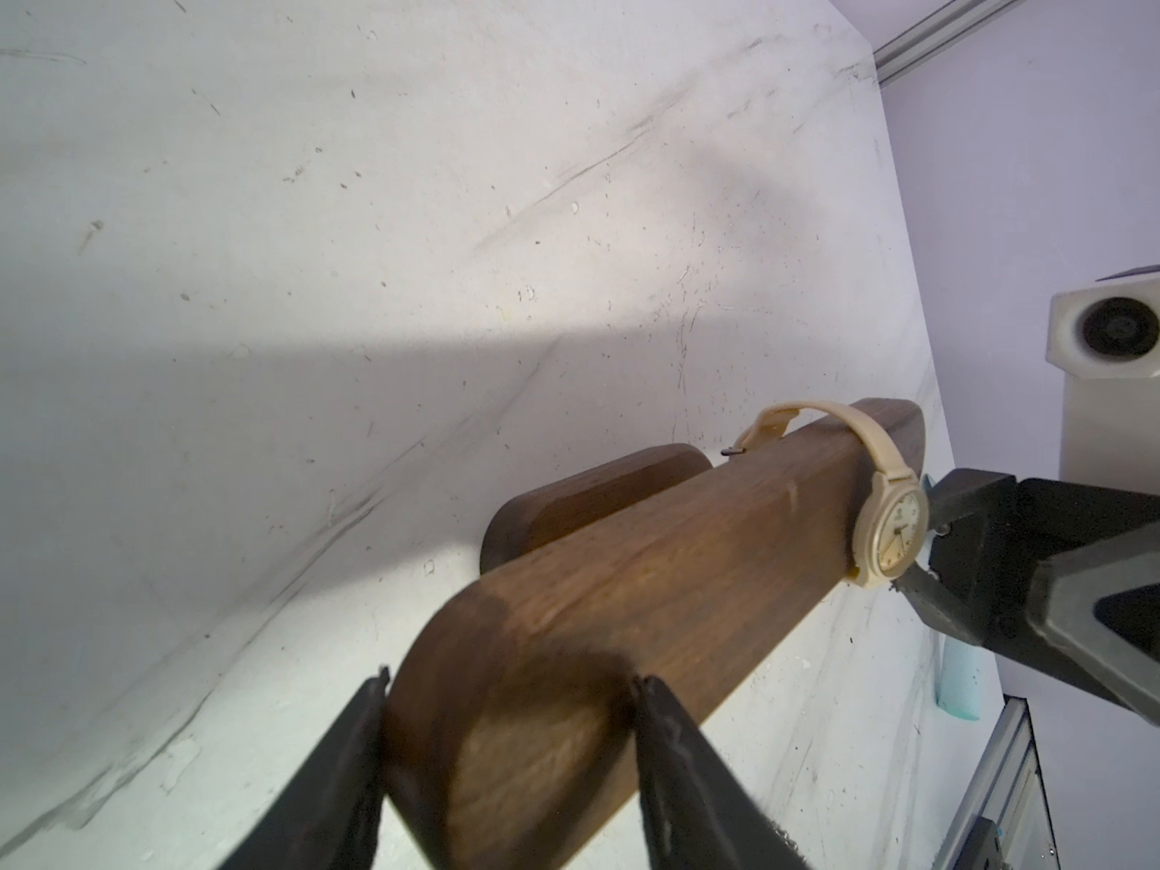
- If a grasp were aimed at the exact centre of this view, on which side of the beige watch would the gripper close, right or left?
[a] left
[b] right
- [a]
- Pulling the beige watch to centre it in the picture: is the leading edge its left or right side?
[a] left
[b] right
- [a]
